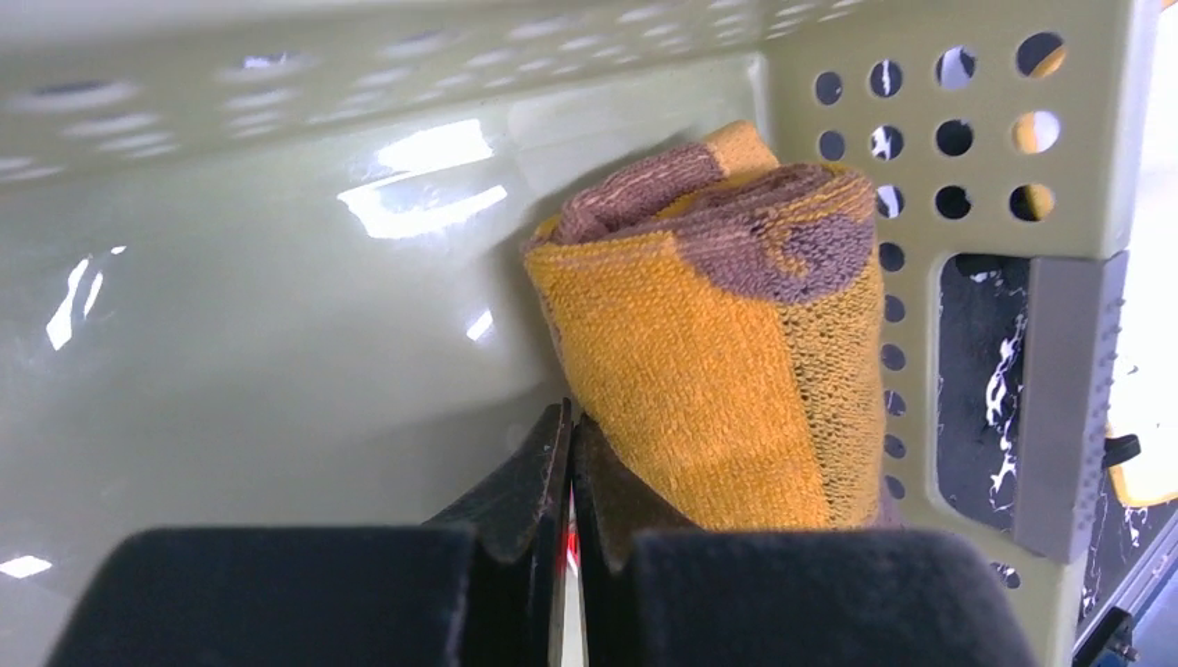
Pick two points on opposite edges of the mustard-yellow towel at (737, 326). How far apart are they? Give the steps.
True size ~ 6.6 cm
Edges: (553, 330), (878, 323)
Apparent size = sqrt((878 - 553)**2 + (330 - 323)**2) = 325 px
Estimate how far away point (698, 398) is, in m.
0.12
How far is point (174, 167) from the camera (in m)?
0.10
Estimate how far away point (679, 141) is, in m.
0.16
